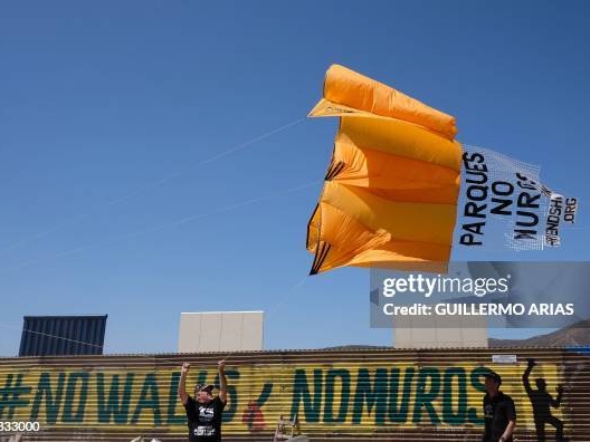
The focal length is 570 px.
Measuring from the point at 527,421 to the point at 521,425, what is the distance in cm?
19

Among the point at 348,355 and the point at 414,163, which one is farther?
the point at 348,355

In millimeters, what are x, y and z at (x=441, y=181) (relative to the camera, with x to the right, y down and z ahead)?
(3191, -862, 12310)

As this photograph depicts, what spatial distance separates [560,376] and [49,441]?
13.9m

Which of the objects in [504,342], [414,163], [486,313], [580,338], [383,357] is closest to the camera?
[414,163]

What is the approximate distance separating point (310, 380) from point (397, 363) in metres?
2.37

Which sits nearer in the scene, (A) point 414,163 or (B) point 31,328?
(A) point 414,163

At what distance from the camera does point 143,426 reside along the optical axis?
52.0 feet

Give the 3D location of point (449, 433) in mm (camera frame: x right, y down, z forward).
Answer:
(3810, 5235, 13953)

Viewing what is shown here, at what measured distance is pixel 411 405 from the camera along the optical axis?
47.3 ft

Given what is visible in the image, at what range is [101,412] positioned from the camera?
643 inches

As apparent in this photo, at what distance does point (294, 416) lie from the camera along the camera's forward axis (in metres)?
15.0

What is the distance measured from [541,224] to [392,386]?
5.56 meters

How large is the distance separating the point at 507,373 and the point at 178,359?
8885mm

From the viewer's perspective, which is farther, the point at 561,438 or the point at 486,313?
the point at 486,313

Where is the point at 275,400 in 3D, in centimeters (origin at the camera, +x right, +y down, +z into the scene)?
(-52, 479, 1527)

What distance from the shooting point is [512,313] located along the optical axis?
27.7 meters

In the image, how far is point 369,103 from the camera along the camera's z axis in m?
12.4

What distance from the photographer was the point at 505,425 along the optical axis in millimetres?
8785

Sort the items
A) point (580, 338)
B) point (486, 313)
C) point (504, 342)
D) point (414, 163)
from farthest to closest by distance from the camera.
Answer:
point (580, 338), point (504, 342), point (486, 313), point (414, 163)

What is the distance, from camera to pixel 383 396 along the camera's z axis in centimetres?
1468

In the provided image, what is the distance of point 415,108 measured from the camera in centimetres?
1244

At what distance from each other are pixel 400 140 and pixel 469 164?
6.92 feet
